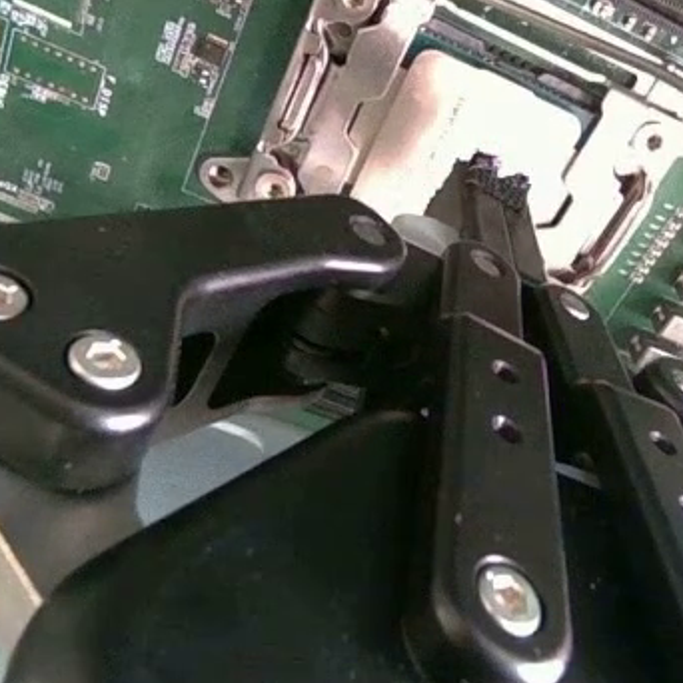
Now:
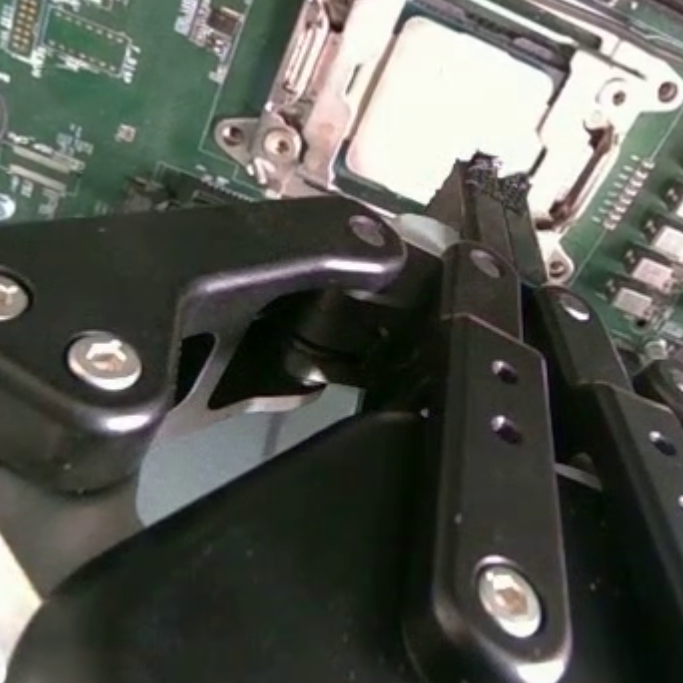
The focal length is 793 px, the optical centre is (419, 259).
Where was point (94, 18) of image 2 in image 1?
[64, 44]
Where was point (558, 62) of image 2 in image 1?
[587, 102]
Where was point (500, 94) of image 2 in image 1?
[522, 137]
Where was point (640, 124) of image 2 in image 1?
[675, 171]
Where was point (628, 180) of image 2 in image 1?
[659, 231]
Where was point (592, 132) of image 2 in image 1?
[622, 179]
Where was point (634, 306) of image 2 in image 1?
hidden
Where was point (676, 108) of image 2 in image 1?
out of view
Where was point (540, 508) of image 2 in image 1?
on the gripper
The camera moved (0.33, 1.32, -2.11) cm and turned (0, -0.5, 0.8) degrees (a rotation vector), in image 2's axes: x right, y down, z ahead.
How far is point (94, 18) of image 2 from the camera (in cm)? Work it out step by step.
Match in image 1: (64, 44)
Lens distortion: small
Without the rotation = (64, 44) rotated by (0, 0.5, -0.8) degrees = (69, 50)
Parallax in y = 50 − 18 = 32 px
Pixels from centre = 50 − 259 = -209 px
Depth = (focal length × move down − pixels from centre × move ahead) ÷ parallax = (793 × 1.32 − (-209) × (-2.11)) ÷ 32 = (1046.76 − 440.99) ÷ 32 = 605.77 ÷ 32 = 18.9 cm
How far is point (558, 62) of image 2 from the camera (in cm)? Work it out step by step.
Match in image 1: (587, 102)
Lens distortion: small
Without the rotation = (587, 102) rotated by (0, 0.5, -0.8) degrees = (592, 99)
Parallax in y = 99 − 62 = 37 px
Pixels from centre = 99 − 259 = -160 px
Depth = (focal length × move down − pixels from centre × move ahead) ÷ parallax = (793 × 1.32 − (-160) × (-2.11)) ÷ 37 = (1046.76 − 337.6) ÷ 37 = 709.16 ÷ 37 = 19.2 cm
